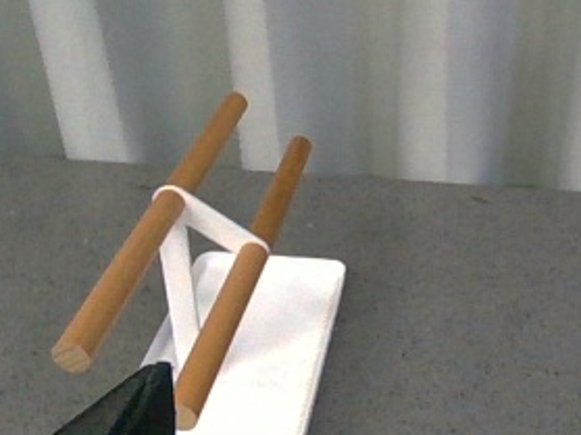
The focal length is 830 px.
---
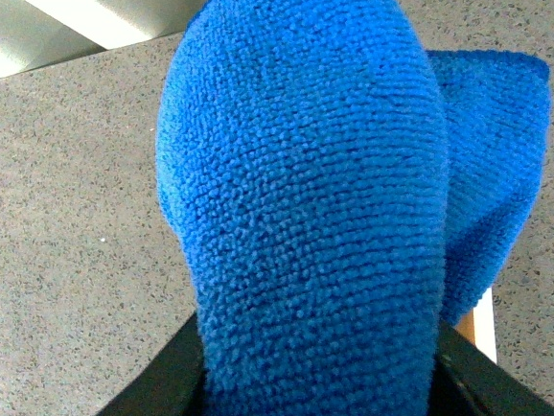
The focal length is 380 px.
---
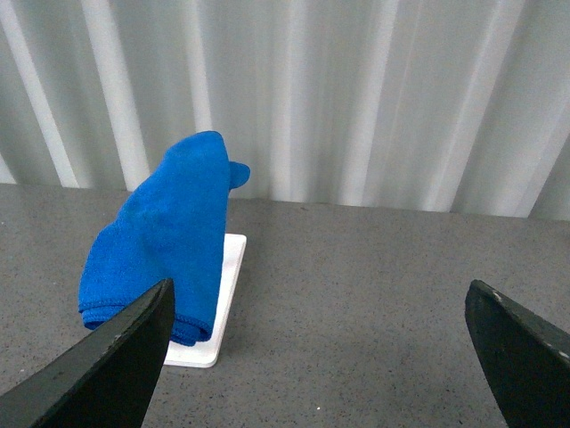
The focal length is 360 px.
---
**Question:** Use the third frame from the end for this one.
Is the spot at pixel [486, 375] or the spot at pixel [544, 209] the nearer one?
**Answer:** The spot at pixel [486, 375]

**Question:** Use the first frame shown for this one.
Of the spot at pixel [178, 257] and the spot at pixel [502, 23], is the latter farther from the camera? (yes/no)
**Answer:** Yes

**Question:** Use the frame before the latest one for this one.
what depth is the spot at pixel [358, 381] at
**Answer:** Approximately 6.0 centimetres

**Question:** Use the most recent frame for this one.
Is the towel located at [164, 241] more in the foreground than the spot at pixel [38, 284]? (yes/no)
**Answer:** Yes

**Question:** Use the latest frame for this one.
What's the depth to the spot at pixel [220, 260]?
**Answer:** Approximately 36.7 centimetres

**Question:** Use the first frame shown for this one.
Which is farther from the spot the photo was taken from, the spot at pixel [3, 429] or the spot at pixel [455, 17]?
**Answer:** The spot at pixel [455, 17]

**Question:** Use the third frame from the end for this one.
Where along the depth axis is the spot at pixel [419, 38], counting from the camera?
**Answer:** Approximately 64.1 centimetres

